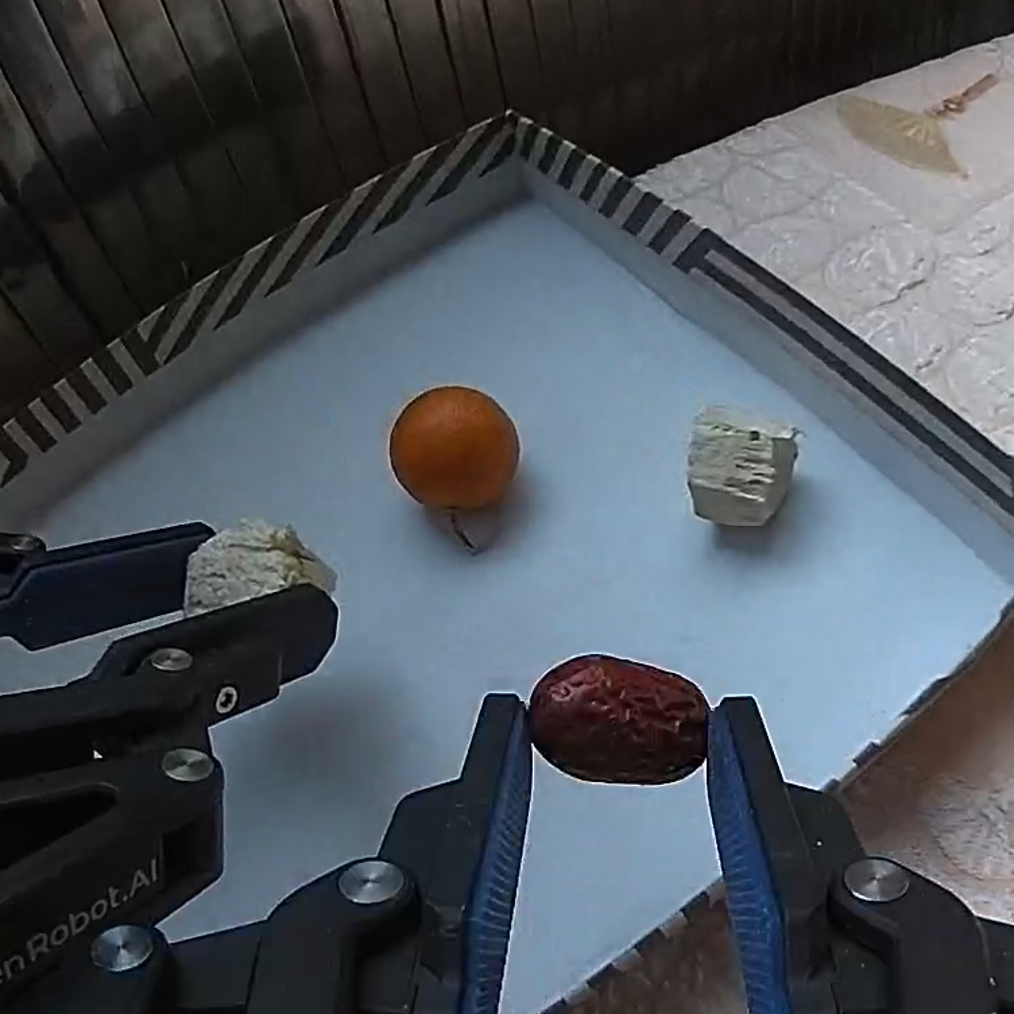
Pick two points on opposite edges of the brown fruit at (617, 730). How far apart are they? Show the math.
Physical size ≈ 1.9 cm
Edges: (614, 782), (622, 660)
Size in the image = √((622 − 614)² + (782 − 660)²) = 122 px
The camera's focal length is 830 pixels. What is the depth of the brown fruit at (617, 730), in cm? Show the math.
Distance from the camera = focal length × physical size / size in the image = 830 × 1.9 / 122 = 12.9 cm
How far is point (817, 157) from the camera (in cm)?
29.4
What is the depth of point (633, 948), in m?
0.129
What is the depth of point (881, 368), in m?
0.192
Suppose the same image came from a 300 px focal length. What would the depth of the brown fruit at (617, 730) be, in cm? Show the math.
Distance from the camera = focal length × physical size / size in the image = 300 × 1.9 / 122 = 4.7 cm
